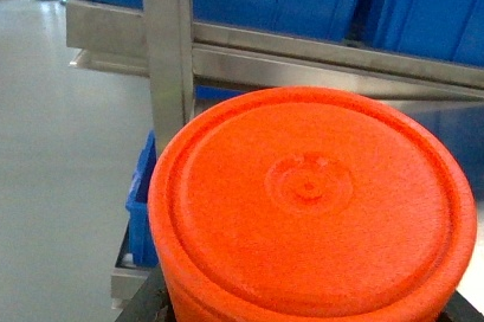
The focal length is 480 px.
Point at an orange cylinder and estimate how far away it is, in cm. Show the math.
Location: (313, 214)
Edges: (173, 304), (475, 220)
Apparent size = √((475 - 173)² + (304 - 220)²) = 313 px
Physical size ≈ 4.6 cm
Distance from the camera = focal length · physical size / apparent size = 480 · 4.6 / 313 = 7.1 cm
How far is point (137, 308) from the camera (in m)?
0.08
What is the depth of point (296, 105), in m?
0.08
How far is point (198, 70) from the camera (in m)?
0.73
